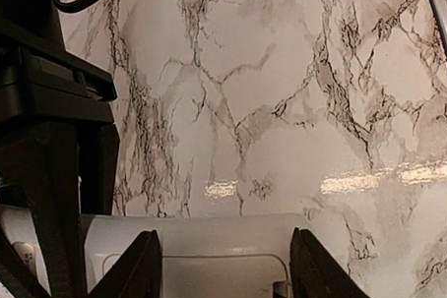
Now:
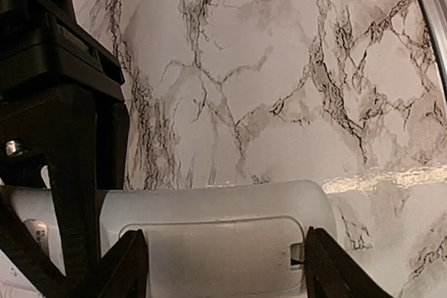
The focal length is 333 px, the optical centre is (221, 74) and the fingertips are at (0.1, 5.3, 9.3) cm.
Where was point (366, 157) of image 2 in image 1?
[373, 163]
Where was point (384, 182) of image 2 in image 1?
[391, 189]
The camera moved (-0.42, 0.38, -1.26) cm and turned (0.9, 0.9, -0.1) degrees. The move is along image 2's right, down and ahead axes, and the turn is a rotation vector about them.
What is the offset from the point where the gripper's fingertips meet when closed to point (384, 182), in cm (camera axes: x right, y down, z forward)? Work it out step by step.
Same point in image 1: (391, 189)
Lens distortion: too large to triangulate
Depth by eye ~ 20.0 cm
Right of the camera ~ 11.1 cm
Down from the camera ~ 7.3 cm
From the fingertips = (right, down, depth) - fingertips = (11.1, 7.3, 20.0) - (0.1, 5.3, 9.3) = (11.0, 2.0, 10.7) cm
Between the fingers? no
